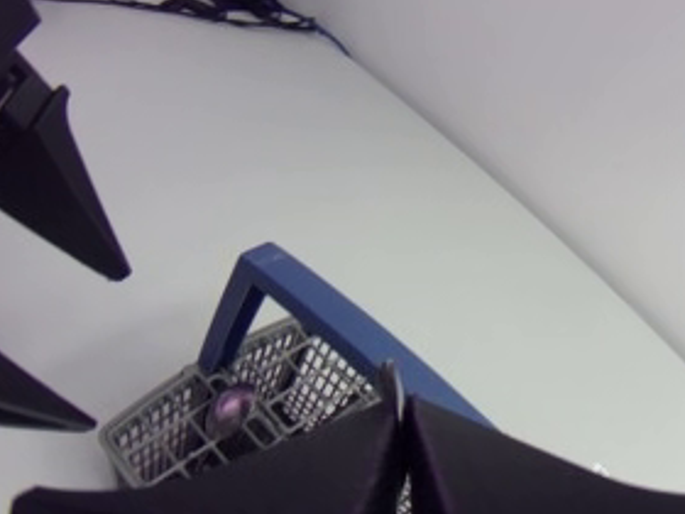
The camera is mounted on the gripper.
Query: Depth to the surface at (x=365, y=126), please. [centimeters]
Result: 74.5cm
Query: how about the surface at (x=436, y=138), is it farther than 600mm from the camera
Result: yes
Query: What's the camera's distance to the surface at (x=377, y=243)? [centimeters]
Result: 57.7cm
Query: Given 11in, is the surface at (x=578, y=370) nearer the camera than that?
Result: no
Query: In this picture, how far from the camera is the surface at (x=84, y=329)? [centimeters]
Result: 39.4cm
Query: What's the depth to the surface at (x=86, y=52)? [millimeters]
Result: 665mm
